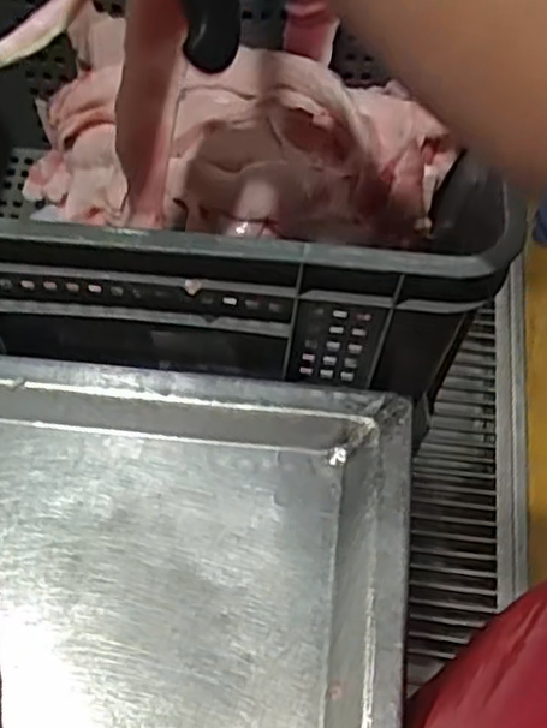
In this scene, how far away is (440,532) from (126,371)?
3.404 feet

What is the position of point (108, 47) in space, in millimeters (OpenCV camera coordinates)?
(-155, -286, 790)

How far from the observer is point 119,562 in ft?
1.935

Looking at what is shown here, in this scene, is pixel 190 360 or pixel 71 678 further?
pixel 190 360

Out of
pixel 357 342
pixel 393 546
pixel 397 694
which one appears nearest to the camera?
pixel 397 694

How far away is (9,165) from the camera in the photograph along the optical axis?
90.6 cm

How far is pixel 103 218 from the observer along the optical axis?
29.95 inches

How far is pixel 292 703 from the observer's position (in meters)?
0.536

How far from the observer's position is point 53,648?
0.551 m

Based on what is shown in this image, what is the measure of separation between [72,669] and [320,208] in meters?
0.419

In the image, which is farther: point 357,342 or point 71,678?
point 357,342

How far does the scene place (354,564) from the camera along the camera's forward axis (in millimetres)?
585

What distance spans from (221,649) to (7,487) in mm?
213

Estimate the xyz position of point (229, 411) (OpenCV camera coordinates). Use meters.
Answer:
(-0.036, 0.040, 0.639)

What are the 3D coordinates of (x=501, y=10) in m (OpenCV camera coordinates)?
(0.107, -0.164, 0.432)

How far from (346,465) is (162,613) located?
0.183m

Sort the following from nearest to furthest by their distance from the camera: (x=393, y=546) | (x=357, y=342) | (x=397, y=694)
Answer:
(x=397, y=694), (x=393, y=546), (x=357, y=342)

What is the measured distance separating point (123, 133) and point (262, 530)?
30.6 cm

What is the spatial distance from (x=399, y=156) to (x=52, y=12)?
30.9 centimetres

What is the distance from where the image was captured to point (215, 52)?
43.2cm

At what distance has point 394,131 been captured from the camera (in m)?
0.682

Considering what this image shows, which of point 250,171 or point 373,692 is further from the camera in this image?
point 250,171

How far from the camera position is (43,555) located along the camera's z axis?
0.588 metres
